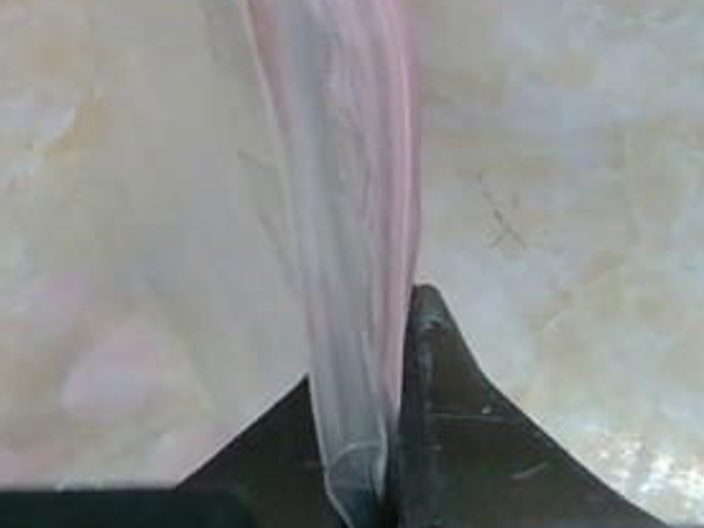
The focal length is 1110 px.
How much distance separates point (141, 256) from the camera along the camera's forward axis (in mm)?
387

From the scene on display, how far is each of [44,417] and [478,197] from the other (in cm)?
16.0

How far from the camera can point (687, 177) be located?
37.2 centimetres

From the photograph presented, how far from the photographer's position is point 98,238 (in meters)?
0.394

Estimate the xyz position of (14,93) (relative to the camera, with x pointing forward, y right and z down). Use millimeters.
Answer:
(433, -132, -67)

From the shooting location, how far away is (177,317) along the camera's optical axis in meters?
0.372

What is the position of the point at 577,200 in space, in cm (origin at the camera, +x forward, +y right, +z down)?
(37.5, 7.7, -2.2)

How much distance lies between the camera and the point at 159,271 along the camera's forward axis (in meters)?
0.383

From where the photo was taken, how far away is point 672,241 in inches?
14.24

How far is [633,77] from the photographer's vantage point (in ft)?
1.297

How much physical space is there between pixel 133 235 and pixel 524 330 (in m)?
0.141

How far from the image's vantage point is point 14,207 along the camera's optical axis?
40.6 cm

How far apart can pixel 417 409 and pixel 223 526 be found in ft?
0.224

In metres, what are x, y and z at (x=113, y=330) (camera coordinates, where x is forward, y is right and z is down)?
(0.375, -0.079, 0.022)

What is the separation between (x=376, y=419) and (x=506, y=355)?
256 mm

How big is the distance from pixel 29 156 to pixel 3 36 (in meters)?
0.064

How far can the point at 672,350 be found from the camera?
344 millimetres

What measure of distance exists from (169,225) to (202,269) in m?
0.025
